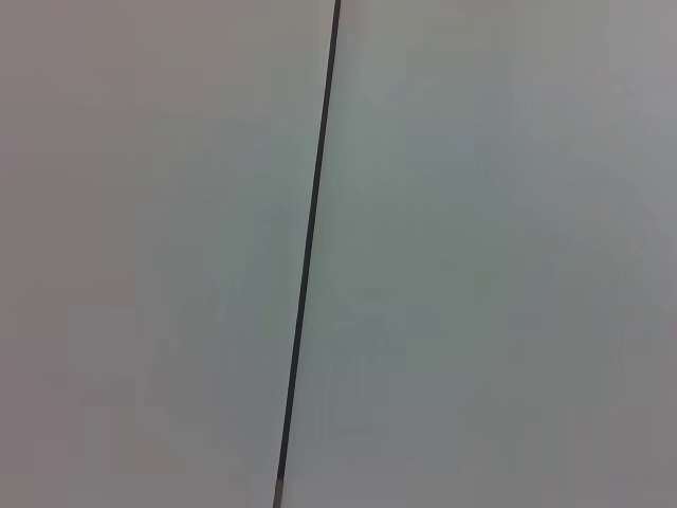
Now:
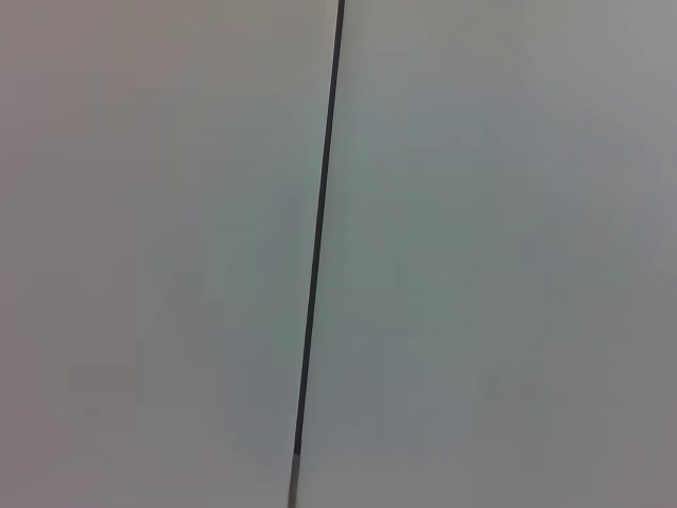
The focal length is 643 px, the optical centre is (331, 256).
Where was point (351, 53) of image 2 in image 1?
[344, 75]
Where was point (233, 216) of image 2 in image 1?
[222, 233]
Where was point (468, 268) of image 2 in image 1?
[454, 289]
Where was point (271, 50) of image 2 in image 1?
[264, 70]
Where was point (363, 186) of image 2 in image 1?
[353, 206]
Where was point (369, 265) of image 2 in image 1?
[357, 284]
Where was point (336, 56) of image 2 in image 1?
[329, 78]
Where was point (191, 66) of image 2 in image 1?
[185, 84]
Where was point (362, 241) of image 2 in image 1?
[350, 261]
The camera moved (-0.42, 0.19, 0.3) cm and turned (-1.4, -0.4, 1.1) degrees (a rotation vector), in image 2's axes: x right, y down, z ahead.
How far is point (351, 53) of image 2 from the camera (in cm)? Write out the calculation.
Match in image 1: (344, 75)
Lens distortion: small
Corrected for the turn = (344, 75) rotated by (1.4, 0.4, -1.1) degrees = (345, 58)
Shift in x = 345 - 351 = -6 px, too small to triangulate
Depth by eye: about 44.0 cm
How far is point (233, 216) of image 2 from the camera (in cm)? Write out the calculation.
Match in image 1: (222, 233)
Lens distortion: small
Corrected for the turn = (222, 233) rotated by (1.4, 0.4, -1.1) degrees = (226, 219)
Shift in x = 226 - 233 = -7 px, too small to triangulate
Depth by eye: about 39.4 cm
